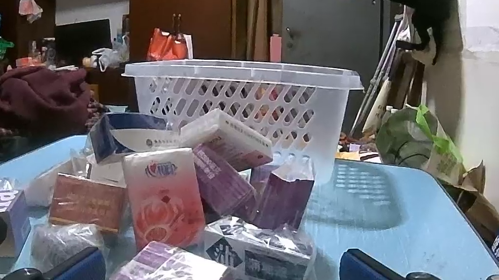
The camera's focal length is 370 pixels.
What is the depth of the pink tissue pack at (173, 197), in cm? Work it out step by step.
Actual size ≈ 5.3 cm
Endpoints: (130, 205), (199, 193)
Apparent size = √((199 - 130)² + (205 - 193)²) = 70 px
Distance = focal length · actual size / apparent size = 370 · 5.3 / 70 = 28.0 cm
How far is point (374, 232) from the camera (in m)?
0.312
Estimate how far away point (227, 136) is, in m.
0.309
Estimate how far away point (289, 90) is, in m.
0.378
